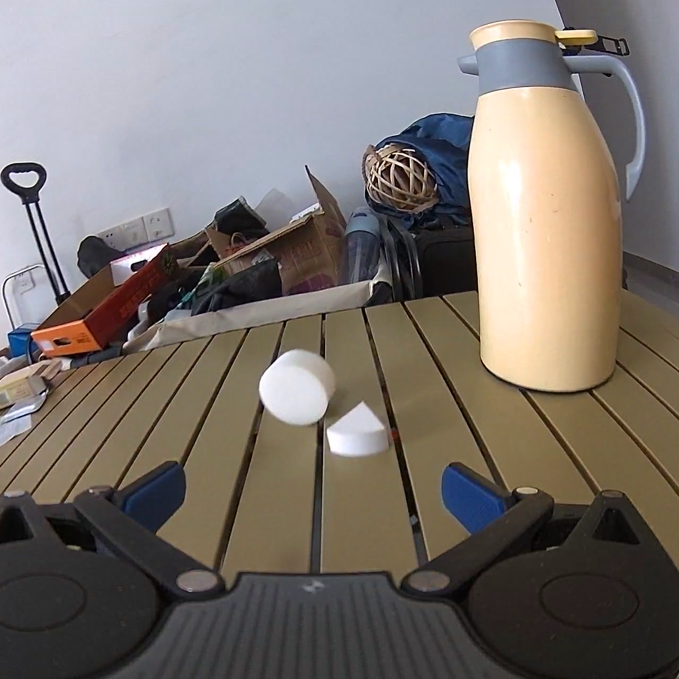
Operator: Which of the round disc or the tall cream thermos jug is the shorter distance from the camera?
Robot: the tall cream thermos jug
Operator: Could you tell me the width of the smaller wedge?
Robot: 0.041 meters
Operator: Tell me how far it is between the round disc @ x=297, y=394 and the tall cream thermos jug @ x=545, y=223.
Robot: 0.241 meters
